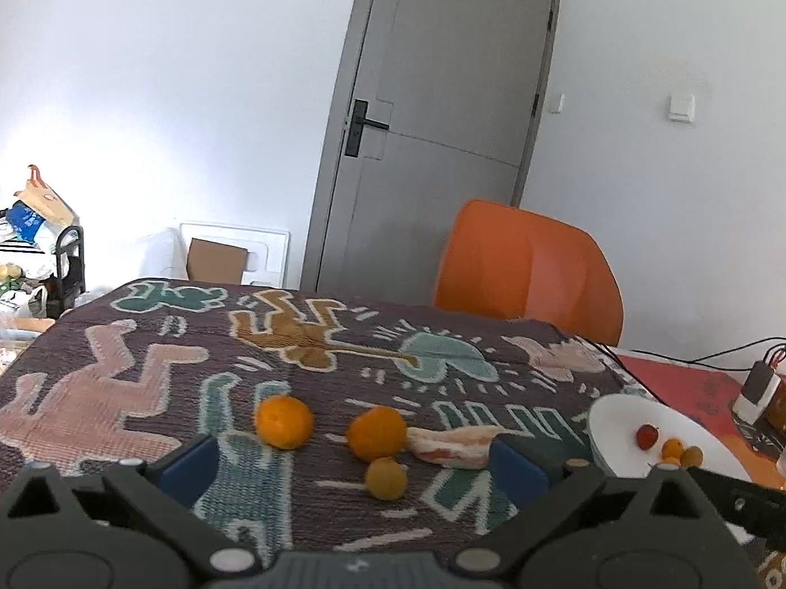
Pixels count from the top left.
Prompt: Would the dark reddish-brown fruit at (x=648, y=433) mostly fit inside a crop of the image's right half?
Response: Yes

Prompt: If a vertical line swept across the image from left to right, which would it hit last: the dark reddish-brown fruit at (x=648, y=433) or the orange fruit at (x=284, y=420)?
Response: The dark reddish-brown fruit

Prompt: Tapping the patterned cloth at (x=156, y=364) on its left edge sends it which way, away from the centre or toward the centre of the image?
Response: Toward the centre

